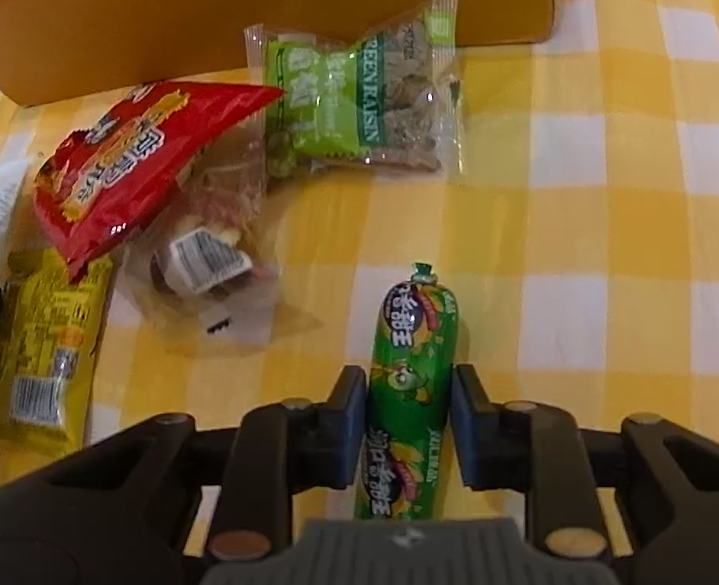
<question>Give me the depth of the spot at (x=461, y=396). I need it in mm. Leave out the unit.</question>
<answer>121</answer>
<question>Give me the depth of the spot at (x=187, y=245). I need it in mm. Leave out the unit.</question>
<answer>166</answer>
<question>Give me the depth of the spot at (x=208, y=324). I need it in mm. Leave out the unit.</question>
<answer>177</answer>
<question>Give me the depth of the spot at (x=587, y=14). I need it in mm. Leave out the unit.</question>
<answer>203</answer>
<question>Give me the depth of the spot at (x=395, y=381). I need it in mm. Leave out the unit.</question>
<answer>135</answer>
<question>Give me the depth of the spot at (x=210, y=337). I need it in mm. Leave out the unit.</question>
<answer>201</answer>
